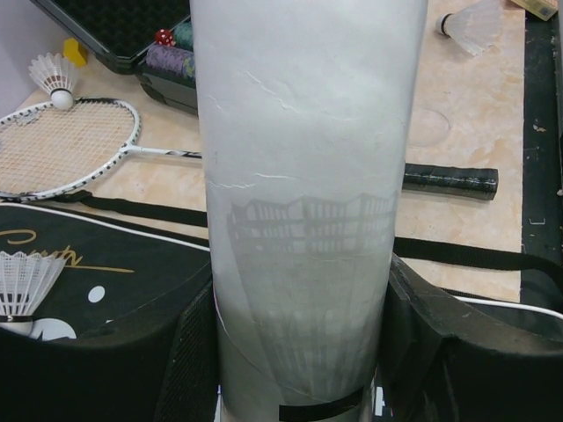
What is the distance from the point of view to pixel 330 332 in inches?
3.73

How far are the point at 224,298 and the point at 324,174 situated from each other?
1.73 inches

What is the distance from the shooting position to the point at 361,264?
3.59 inches

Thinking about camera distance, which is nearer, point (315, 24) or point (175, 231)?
point (315, 24)

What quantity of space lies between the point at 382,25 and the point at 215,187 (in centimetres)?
5.1

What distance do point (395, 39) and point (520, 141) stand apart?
1.262 ft

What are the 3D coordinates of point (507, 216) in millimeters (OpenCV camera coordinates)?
(210, 5, 339)

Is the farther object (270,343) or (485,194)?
(485,194)

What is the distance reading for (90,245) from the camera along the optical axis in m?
0.398

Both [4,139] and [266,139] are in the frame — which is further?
[4,139]

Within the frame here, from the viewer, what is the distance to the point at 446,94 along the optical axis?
44.6 cm

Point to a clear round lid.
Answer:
(429,127)

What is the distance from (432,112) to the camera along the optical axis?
0.434m

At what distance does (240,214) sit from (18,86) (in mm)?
679

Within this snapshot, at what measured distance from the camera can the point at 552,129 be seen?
15.87 inches

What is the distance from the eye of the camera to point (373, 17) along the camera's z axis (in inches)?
2.88

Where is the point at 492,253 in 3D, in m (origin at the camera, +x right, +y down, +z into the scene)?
(0.182, 0.037, 0.316)

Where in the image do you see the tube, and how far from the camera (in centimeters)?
(305, 176), 8.2 centimeters

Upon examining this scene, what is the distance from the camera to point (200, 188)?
43.6 centimetres
